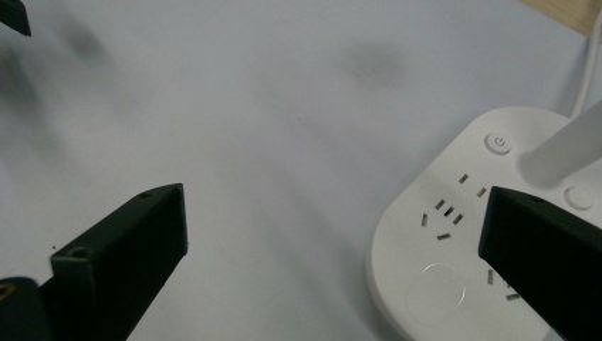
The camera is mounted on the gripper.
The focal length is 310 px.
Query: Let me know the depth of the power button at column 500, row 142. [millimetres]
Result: 197 mm
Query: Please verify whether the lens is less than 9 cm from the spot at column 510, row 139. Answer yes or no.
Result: No
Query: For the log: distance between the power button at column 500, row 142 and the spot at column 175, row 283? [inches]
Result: 9.1 in
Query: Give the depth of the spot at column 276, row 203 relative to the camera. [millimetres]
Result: 222 mm
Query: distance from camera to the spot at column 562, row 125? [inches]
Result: 8.0 in
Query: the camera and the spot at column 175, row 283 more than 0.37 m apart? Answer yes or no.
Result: No
